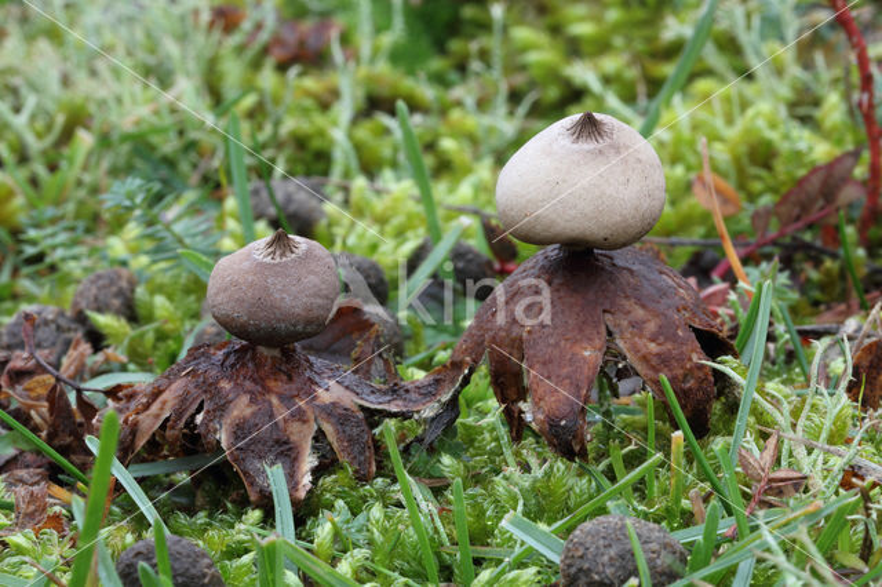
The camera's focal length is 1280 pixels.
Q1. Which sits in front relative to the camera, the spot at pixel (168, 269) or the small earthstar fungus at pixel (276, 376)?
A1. the small earthstar fungus at pixel (276, 376)

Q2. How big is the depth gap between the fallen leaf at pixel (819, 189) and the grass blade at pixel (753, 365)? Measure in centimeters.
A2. 4.7 cm

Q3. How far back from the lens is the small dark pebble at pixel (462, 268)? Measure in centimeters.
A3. 16.3 cm

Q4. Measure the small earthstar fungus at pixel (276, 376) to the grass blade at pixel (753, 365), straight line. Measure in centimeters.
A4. 4.4 cm

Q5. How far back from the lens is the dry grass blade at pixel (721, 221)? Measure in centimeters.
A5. 14.5 cm

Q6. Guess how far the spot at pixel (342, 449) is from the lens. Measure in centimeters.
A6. 11.8 cm

